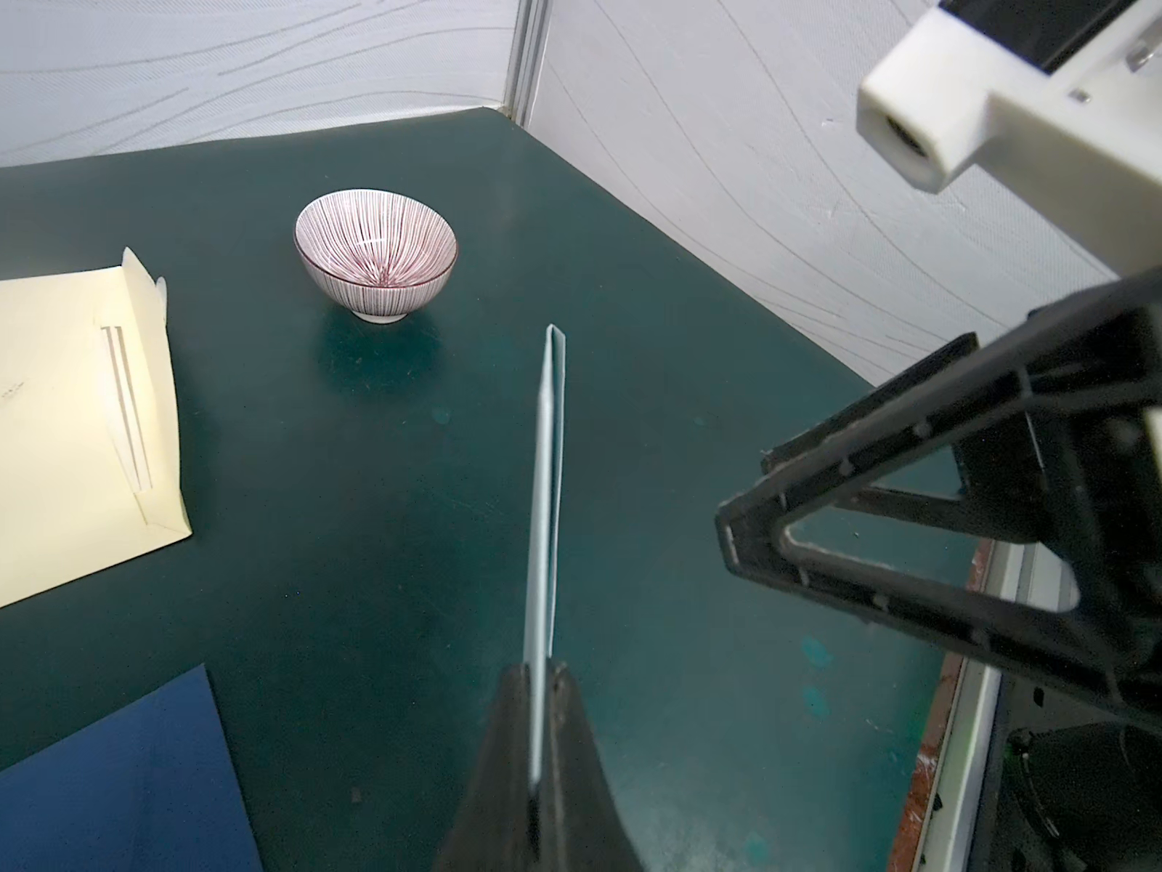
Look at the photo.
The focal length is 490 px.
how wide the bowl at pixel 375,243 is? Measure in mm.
115mm
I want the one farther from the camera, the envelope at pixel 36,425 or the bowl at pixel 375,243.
The bowl
